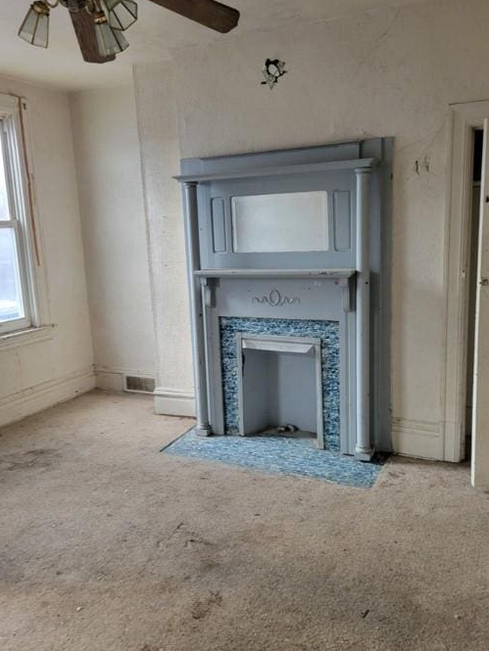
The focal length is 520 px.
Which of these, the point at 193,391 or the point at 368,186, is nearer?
the point at 368,186

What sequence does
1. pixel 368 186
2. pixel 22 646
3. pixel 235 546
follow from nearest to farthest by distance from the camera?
pixel 22 646 → pixel 235 546 → pixel 368 186

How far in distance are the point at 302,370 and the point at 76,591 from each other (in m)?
1.82

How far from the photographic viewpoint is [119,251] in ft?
14.0

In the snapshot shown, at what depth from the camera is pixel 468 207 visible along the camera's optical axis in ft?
8.89

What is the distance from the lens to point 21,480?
295cm

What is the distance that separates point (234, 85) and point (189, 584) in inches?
105

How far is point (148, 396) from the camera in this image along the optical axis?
4329mm

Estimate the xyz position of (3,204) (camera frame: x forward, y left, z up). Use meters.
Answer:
(3.77, 1.77, 0.89)

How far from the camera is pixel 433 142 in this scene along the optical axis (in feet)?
8.87

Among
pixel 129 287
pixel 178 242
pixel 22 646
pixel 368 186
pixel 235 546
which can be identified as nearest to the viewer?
pixel 22 646

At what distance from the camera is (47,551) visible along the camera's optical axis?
2288 millimetres

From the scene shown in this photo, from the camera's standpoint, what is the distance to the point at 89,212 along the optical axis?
4.31 meters

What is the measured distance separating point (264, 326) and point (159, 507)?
1.23m

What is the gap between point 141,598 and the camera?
1977mm

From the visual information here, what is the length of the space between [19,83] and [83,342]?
6.77ft

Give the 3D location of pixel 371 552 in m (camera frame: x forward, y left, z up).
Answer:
(2.19, -0.54, -0.96)

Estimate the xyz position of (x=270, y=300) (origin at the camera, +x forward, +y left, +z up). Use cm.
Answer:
(315, -16, 16)

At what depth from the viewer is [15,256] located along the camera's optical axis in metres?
3.88

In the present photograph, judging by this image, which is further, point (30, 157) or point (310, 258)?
point (30, 157)

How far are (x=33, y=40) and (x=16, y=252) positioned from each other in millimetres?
2515

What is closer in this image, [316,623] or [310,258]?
[316,623]

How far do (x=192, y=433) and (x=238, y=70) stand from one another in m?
2.32
